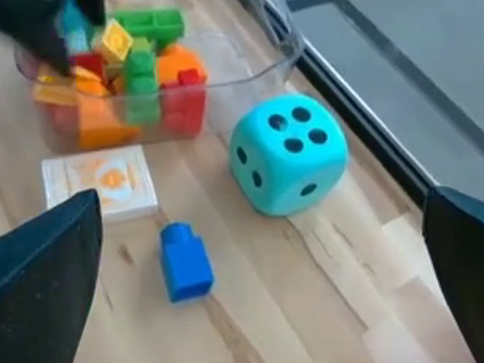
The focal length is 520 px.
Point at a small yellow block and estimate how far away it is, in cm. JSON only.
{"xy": [113, 43], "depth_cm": 51.9}
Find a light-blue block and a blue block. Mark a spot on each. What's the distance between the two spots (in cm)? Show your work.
Light-blue block: pixel (287, 142), depth ≈ 44.4 cm
Blue block: pixel (188, 274), depth ≈ 40.4 cm
Difference across the image ≈ 13.0 cm
Depth difference = 44.4 − 40.4 = 4.0 cm
Total distance = √(difference across the image² + depth difference²) = √(13.0² + 4.0²) = 13.6 cm
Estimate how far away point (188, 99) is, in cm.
48.1
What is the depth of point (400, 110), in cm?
185.9
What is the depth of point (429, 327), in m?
0.441
